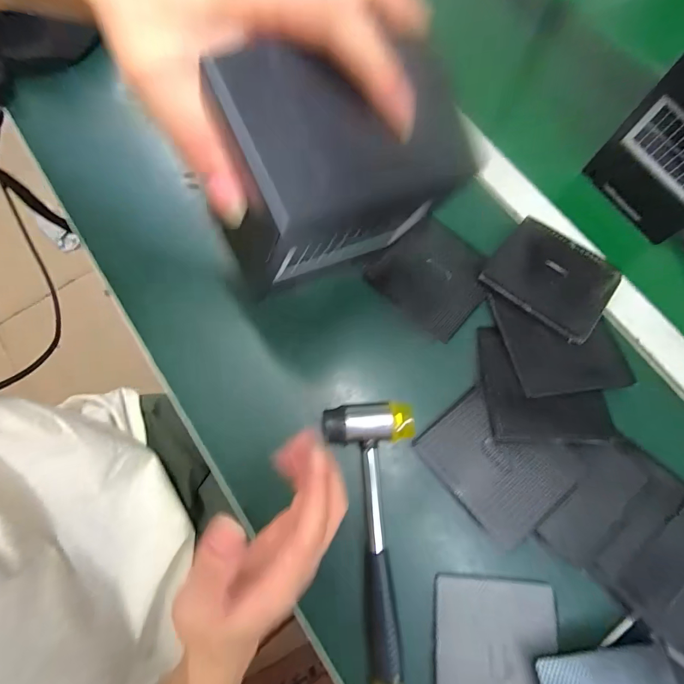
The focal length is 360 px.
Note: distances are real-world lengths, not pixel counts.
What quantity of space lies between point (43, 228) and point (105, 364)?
44.8 cm

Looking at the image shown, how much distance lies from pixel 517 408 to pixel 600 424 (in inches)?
2.68

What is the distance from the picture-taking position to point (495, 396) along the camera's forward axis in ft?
1.073

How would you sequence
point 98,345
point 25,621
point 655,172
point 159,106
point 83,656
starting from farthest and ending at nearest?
point 98,345
point 655,172
point 83,656
point 25,621
point 159,106

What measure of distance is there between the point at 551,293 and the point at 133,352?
1.206 metres

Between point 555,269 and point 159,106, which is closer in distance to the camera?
point 159,106

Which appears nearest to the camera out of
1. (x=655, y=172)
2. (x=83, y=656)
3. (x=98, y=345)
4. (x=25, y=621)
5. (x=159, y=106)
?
(x=159, y=106)

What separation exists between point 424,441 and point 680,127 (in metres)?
0.353

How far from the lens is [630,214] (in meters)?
0.391

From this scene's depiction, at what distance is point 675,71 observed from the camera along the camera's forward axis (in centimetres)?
30.2

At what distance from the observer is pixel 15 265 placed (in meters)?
1.207

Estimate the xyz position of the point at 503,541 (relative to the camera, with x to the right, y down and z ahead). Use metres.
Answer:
(0.134, 0.166, 0.302)

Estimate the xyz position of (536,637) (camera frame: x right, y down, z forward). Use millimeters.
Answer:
(157, 239, 294)

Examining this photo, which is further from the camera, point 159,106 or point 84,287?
point 84,287

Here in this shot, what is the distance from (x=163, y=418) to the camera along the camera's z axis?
1.598ft

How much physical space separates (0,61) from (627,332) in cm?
74.1

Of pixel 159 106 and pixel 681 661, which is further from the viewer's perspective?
pixel 681 661

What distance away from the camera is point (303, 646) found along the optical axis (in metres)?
0.749

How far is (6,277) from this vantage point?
1189 millimetres

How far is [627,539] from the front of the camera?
287 millimetres

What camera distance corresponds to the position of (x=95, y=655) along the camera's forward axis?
0.294m

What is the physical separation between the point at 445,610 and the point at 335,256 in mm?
296

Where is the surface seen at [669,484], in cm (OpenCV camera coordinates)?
(26.8, 11.6, 29.8)
